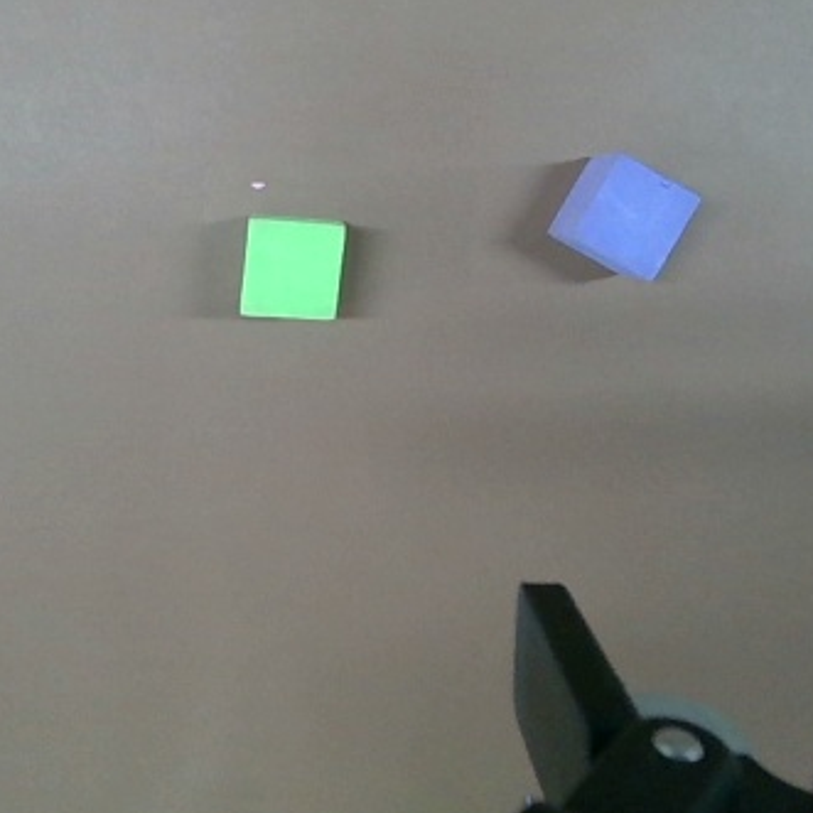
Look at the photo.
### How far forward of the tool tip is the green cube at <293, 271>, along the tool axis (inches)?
~16.9 in

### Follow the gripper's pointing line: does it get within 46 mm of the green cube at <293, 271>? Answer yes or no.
yes

